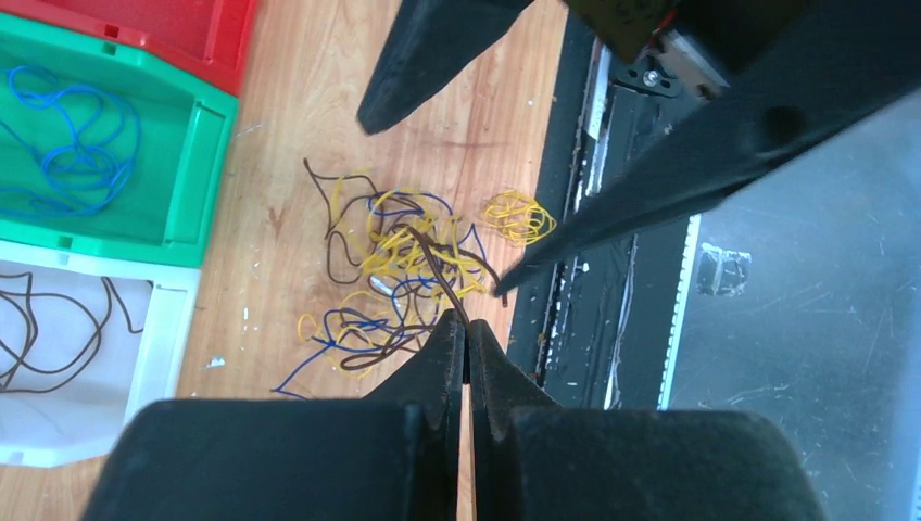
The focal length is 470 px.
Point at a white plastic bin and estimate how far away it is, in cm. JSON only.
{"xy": [62, 423], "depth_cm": 28.7}
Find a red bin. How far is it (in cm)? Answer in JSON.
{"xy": [193, 33], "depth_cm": 34.0}
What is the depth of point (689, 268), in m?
0.44
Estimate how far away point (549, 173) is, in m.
0.41
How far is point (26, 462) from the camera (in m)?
0.26
